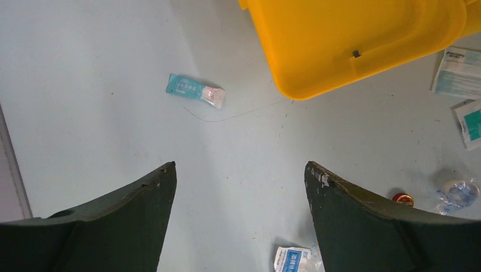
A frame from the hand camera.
Along the tool axis, the sachet at [195, 90] sits beyond the tool tip by 6.2 inches.
The horizontal offset in the image from the tool tip to the sachet at [195, 90] is 2.2 inches to the left.
